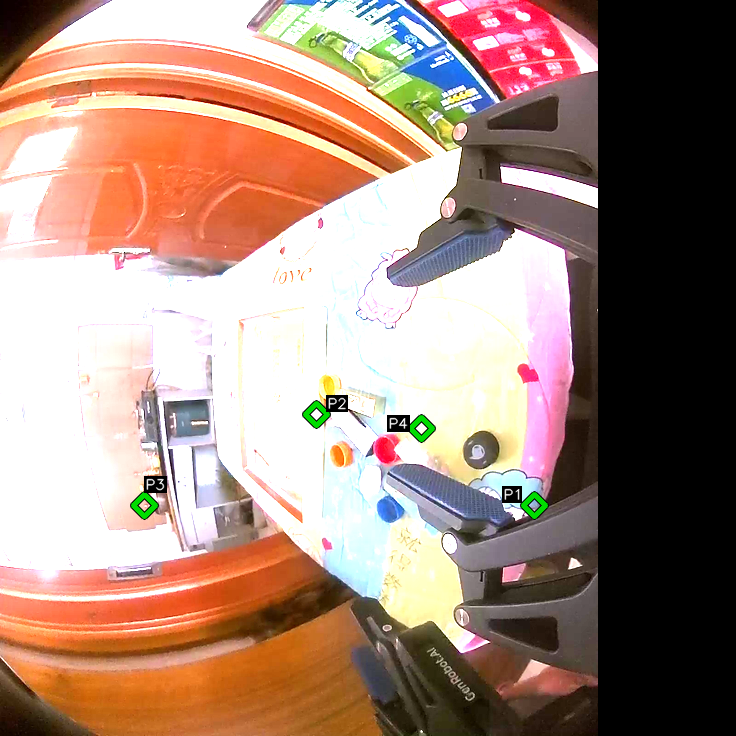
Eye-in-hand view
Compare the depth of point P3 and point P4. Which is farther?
Point P3
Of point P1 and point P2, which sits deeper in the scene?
Point P2
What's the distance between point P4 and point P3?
101.4 inches
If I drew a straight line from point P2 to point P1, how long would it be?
10.6 inches
